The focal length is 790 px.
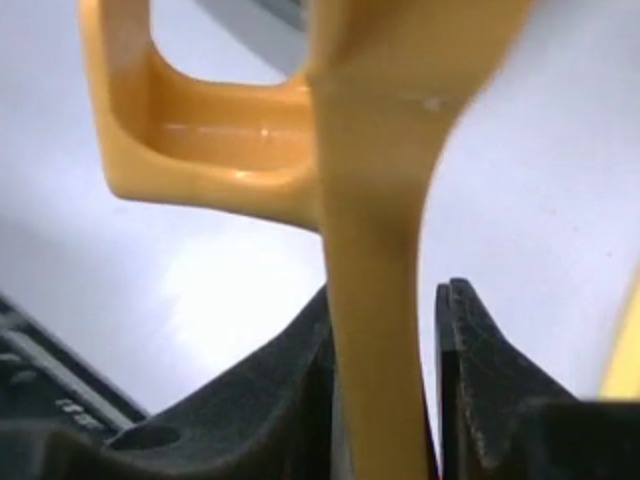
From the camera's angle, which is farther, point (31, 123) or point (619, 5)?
point (31, 123)

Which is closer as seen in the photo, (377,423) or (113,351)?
(377,423)

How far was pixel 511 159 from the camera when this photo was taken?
1.222 feet

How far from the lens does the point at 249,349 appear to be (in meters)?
0.411

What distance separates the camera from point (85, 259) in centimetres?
42.3

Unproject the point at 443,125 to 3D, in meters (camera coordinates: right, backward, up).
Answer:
(0.012, -0.078, 0.012)

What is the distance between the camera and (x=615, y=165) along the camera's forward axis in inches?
14.28

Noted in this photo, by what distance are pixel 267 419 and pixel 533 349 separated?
32.3cm

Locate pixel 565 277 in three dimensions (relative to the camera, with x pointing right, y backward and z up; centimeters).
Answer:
(12.0, -37.5, -1.8)

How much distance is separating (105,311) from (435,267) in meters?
0.171

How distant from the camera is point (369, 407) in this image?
0.313 ft

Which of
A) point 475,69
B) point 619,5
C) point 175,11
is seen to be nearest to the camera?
point 475,69

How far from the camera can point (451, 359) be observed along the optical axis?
0.104 metres

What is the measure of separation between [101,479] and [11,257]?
1.366 ft

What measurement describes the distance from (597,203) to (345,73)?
32.2cm

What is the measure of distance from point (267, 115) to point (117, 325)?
328 mm

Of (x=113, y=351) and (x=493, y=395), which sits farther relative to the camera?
(x=113, y=351)

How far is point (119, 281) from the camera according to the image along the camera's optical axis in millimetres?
421

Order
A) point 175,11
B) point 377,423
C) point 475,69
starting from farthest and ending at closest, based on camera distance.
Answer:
point 175,11 → point 377,423 → point 475,69

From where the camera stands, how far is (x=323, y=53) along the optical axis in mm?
72

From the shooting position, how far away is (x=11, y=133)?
1.382ft

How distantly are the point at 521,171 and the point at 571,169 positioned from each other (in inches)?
0.95

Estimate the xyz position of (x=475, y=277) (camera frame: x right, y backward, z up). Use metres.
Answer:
(0.077, -0.384, -0.018)
